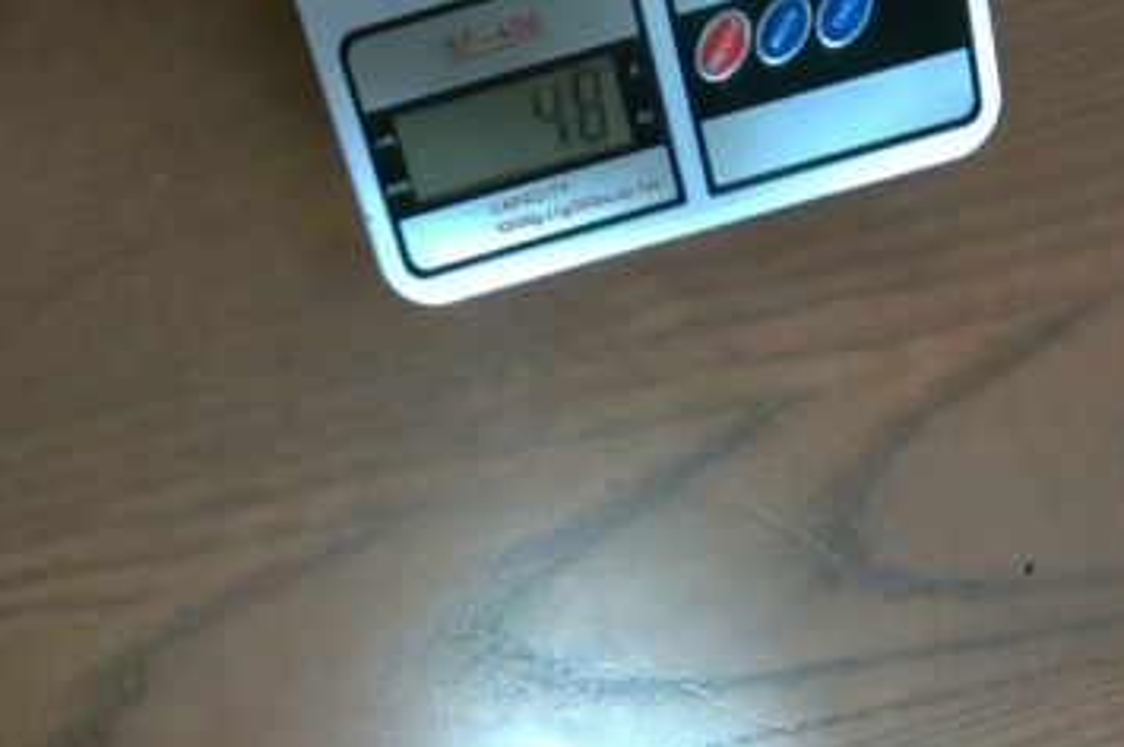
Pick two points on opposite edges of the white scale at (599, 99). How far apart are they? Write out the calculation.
Actual span ~ 15.3 cm
Edge pixels: (337, 125), (992, 125)
Span in the image = 992 - 337 = 655 px
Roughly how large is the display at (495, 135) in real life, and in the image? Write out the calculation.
Actual span ~ 5.1 cm
Edge pixels: (408, 161), (621, 100)
Span in the image = sqrt((621 - 408)**2 + (161 - 100)**2) = 222 px
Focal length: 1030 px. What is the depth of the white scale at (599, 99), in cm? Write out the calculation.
Depth = focal length * actual span / span in the image = 1030 * 15.3 / 655 = 24.1 cm
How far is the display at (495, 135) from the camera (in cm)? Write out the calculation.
Depth = focal length * actual span / span in the image = 1030 * 5.1 / 222 = 23.7 cm
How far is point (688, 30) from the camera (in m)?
0.231
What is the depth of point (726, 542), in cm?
27.0
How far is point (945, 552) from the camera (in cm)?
27.3
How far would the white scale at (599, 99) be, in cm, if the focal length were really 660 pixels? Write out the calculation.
Depth = focal length * actual span / span in the image = 660 * 15.3 / 655 = 15.4 cm
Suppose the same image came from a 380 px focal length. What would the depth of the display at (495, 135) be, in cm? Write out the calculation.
Depth = focal length * actual span / span in the image = 380 * 5.1 / 222 = 8.7 cm
